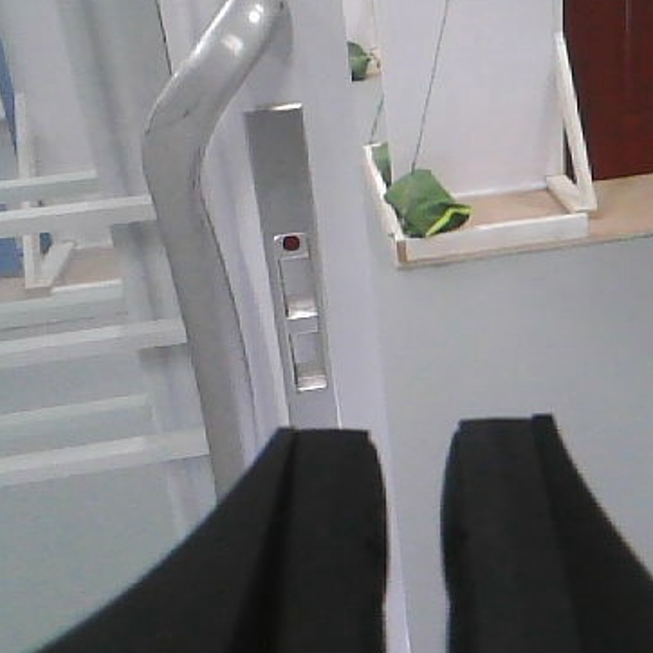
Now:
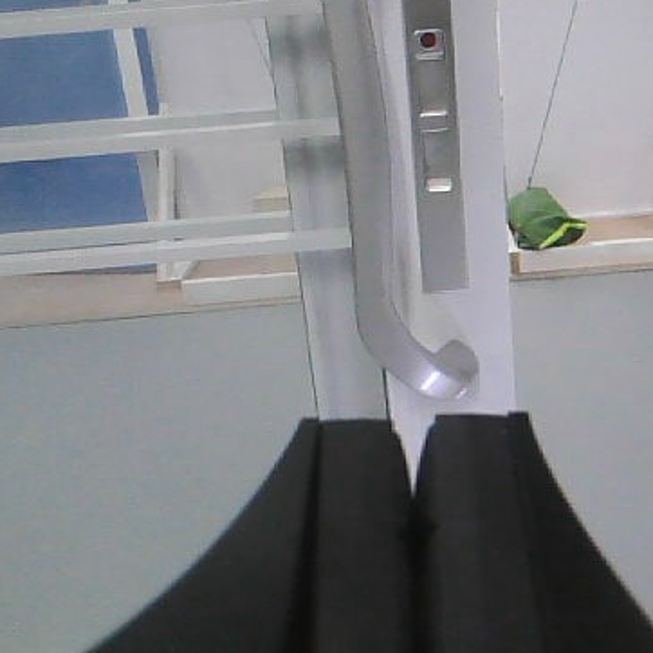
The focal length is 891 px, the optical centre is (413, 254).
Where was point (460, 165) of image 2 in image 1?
[331, 358]
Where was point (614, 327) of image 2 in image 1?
[501, 315]
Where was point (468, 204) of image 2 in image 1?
[343, 402]
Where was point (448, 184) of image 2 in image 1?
[320, 382]
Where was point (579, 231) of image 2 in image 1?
[464, 216]
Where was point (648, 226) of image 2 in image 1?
[530, 203]
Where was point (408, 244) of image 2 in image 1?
hidden
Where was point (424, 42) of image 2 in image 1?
[286, 245]
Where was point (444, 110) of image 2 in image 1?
[313, 312]
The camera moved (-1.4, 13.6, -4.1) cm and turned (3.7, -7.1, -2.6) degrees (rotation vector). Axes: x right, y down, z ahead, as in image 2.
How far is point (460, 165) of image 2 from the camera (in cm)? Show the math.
In image 1: (331, 358)
Lens distortion: small
Without the rotation = (331, 358) rotated by (-3.7, 7.1, 2.6) degrees = (435, 415)
Parallax in y = 415 - 165 = 250 px
Pixels from centre = 415 - 254 = 161 px
Depth = (focal length * move down - pixels from centre * move ahead) / parallax = (891 * 13.6 - 161 * (-4.1)) / 250 = (12117.6 - (-660.1)) / 250 = 12777.7 / 250 = 51.1 cm
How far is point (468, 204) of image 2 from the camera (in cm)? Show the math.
In image 1: (343, 402)
Lens distortion: small
Without the rotation = (343, 402) rotated by (-3.7, 7.1, 2.6) degrees = (445, 461)
Parallax in y = 461 - 204 = 257 px
Pixels from centre = 461 - 254 = 207 px
Depth = (focal length * move down - pixels from centre * move ahead) / parallax = (891 * 13.6 - 207 * (-4.1)) / 257 = (12117.6 - (-848.7)) / 257 = 12966.3 / 257 = 50.5 cm
